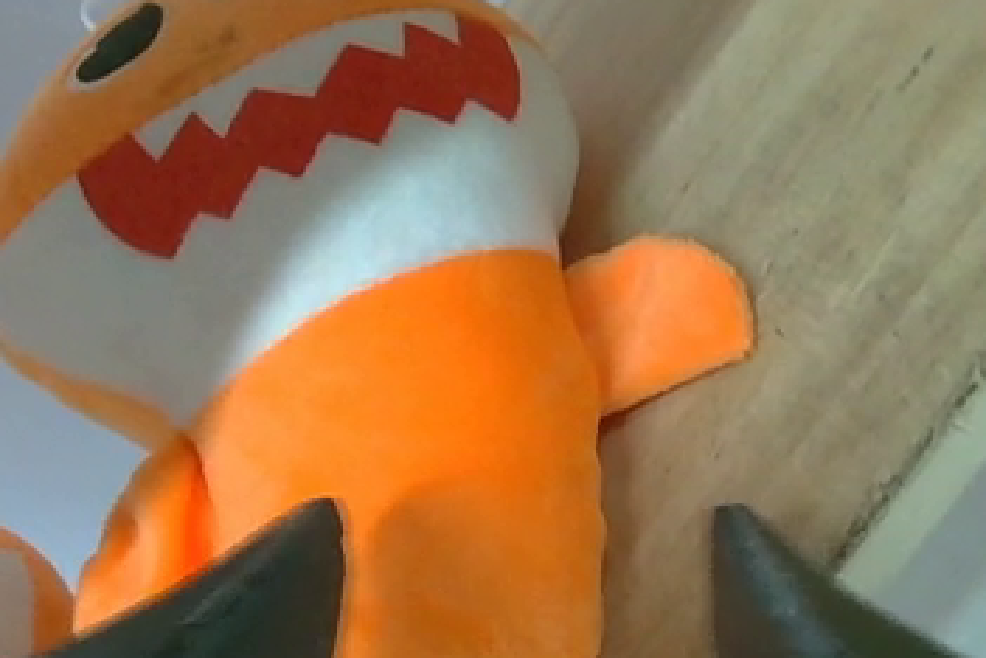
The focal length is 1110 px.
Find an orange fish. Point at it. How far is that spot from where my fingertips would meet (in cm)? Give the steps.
Where the fingertips would meet: at (530, 525), depth ≈ 14.9 cm
Orange fish: at (276, 209), depth ≈ 18.0 cm
Ahead = object depth - fingertip depth = 18.0 - 14.9 = 3.1 cm
Right of the fingertips ≈ -4.2 cm
Down from the fingertips ≈ -4.8 cm
Distance = sqrt(ahead^2 + right^2 + down^2) = sqrt(3.1^2 + (-4.2)^2 + (-4.8)^2) = 7.1 cm
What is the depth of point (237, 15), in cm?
19.9
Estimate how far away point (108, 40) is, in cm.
20.8
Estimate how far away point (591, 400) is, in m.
0.19
